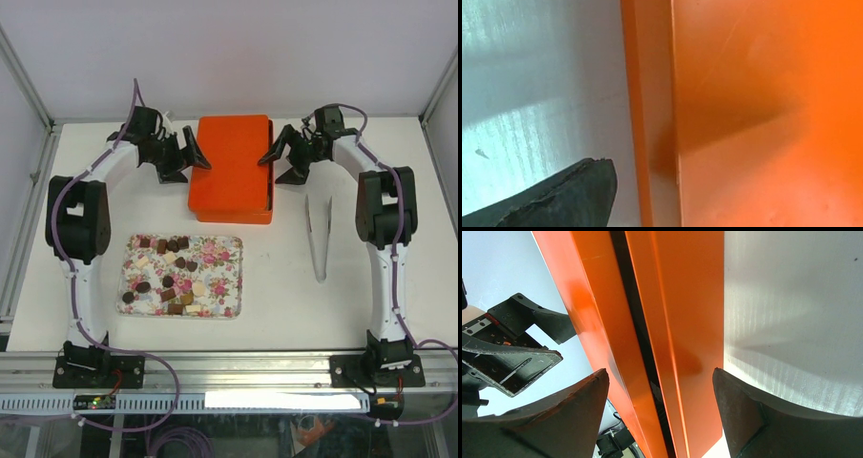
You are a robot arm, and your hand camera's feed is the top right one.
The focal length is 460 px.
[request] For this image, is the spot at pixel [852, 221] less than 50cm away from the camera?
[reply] yes
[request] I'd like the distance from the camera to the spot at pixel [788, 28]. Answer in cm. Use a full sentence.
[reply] The distance from the camera to the spot at pixel [788, 28] is 14.3cm.
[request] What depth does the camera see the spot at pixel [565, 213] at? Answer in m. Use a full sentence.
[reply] The z-distance from the camera to the spot at pixel [565, 213] is 0.119m.
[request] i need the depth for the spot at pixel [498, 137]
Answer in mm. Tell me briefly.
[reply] The spot at pixel [498, 137] is at a depth of 178mm.
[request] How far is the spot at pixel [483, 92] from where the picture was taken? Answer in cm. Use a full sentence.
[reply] The distance from the camera to the spot at pixel [483, 92] is 17.0cm.
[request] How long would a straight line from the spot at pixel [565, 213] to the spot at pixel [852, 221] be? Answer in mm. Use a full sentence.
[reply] The direct distance between the spot at pixel [565, 213] and the spot at pixel [852, 221] works out to 139mm.
